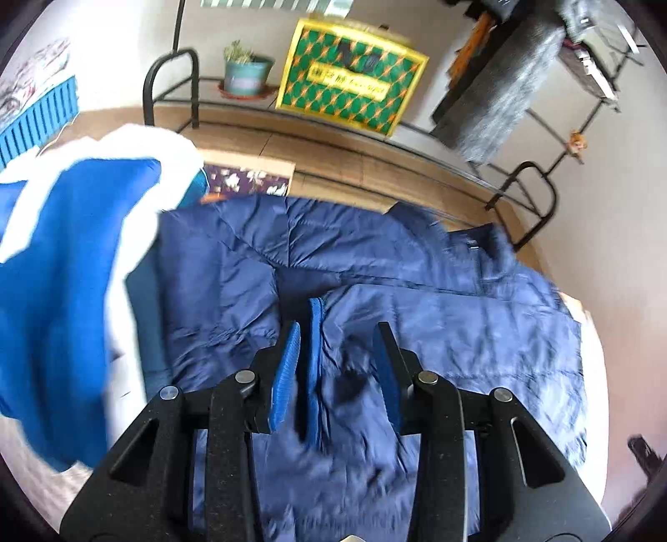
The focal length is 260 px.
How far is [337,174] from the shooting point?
90.7cm

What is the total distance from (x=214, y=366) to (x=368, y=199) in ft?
2.72

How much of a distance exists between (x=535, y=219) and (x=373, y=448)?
1613 mm

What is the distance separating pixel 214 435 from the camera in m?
0.05

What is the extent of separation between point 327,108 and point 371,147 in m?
0.51

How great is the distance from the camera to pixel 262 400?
0.07m

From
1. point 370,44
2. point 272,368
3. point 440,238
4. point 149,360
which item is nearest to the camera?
point 272,368

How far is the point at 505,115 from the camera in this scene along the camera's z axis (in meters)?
0.49

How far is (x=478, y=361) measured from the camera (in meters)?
0.21

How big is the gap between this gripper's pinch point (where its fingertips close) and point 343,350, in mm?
68

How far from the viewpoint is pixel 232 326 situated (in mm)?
170

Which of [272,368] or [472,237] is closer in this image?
[272,368]

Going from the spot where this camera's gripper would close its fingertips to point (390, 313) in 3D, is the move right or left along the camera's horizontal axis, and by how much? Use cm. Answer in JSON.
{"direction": "right", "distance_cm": 5.0}

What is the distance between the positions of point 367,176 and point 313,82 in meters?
0.46

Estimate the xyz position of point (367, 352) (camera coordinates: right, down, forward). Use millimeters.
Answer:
(26, 69, 195)

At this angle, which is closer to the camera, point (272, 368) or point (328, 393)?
point (272, 368)

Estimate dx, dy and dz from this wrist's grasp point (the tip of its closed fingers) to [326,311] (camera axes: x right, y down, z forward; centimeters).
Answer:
(-0.6, 0.3, 7.4)

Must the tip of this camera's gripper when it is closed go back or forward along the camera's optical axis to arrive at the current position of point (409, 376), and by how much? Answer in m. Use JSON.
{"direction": "back", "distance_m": 0.054}

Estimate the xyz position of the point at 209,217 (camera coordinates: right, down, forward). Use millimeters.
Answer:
(-104, -39, 194)

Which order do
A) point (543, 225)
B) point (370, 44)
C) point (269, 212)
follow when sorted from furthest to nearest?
point (543, 225), point (370, 44), point (269, 212)

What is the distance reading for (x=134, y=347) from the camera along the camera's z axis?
115 millimetres

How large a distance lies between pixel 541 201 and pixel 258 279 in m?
1.58

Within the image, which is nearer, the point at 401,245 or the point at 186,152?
the point at 186,152

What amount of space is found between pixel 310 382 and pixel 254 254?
12.0cm

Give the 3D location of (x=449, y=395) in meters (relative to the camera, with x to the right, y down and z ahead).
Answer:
(0.033, 0.038, 0.063)

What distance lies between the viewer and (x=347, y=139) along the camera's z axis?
3.478 feet

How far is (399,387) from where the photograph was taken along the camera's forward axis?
7.2 cm
